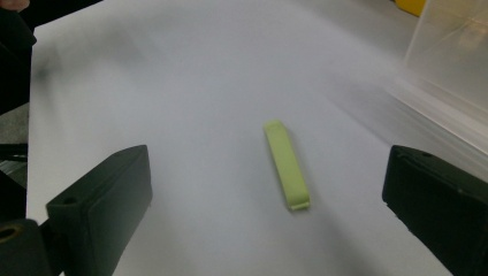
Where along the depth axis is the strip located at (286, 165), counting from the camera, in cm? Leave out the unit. 15.6
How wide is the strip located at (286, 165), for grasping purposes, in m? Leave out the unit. 0.015
